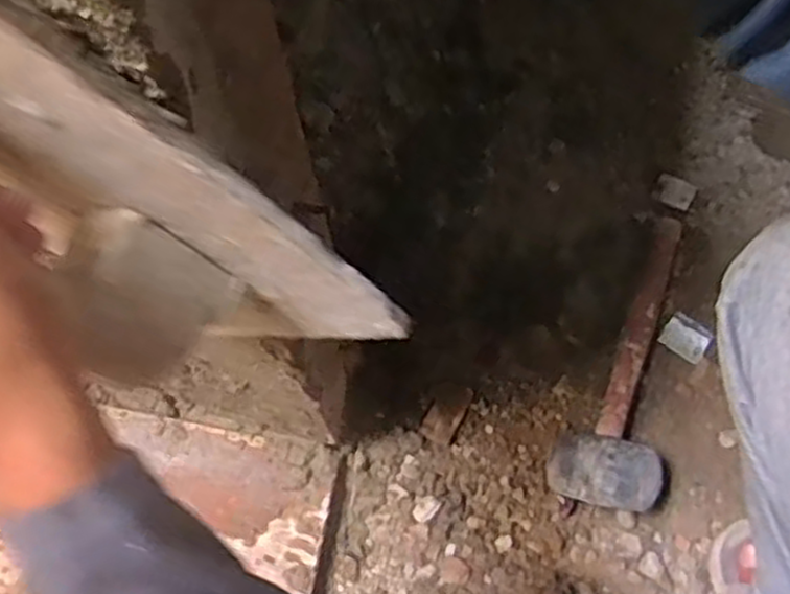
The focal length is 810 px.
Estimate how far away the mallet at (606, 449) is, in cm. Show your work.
Edges: (659, 217), (638, 511)
True span ~ 26.7 cm
Span in pixels = sqrt((659 - 638)**2 + (511 - 217)**2) = 295 px
Distance = focal length * true span / span in pixels = 810 * 26.7 / 295 = 73.3 cm
